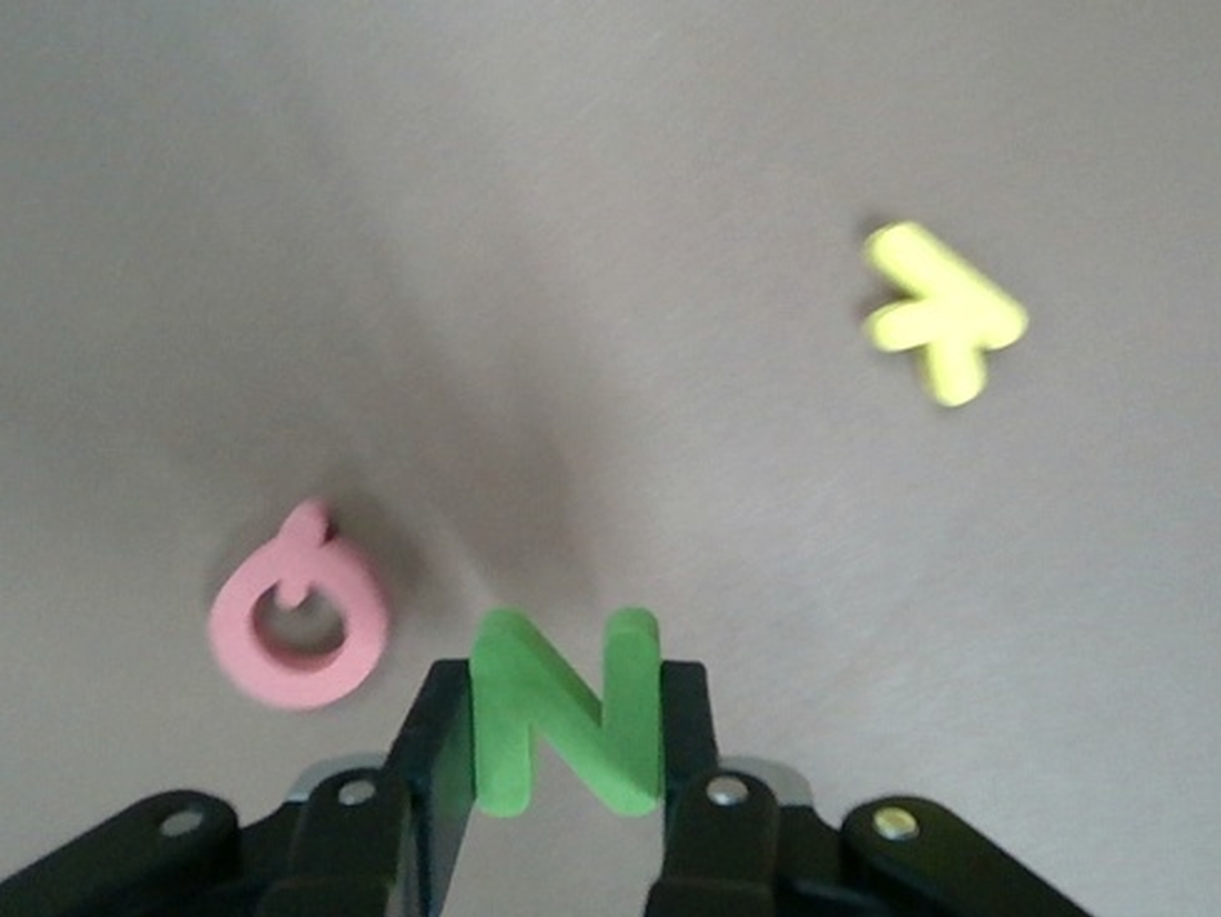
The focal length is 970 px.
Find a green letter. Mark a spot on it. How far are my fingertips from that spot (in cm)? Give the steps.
Where the fingertips would meet: at (565, 754), depth: about 16.4 cm
Green letter: at (532, 696), depth: about 14.7 cm
Forward = object depth - fingertip depth = 14.7 - 16.4 = -1.7 cm
Right of the fingertips: about -0.4 cm
Down from the fingertips: about -1.6 cm
Distance = sqrt(forward^2 + right^2 + down^2) = sqrt((-1.7)^2 + (-0.4)^2 + (-1.6)^2) = 2.4 cm
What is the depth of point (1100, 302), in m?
0.196
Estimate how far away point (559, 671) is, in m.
0.149
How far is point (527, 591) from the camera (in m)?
0.193
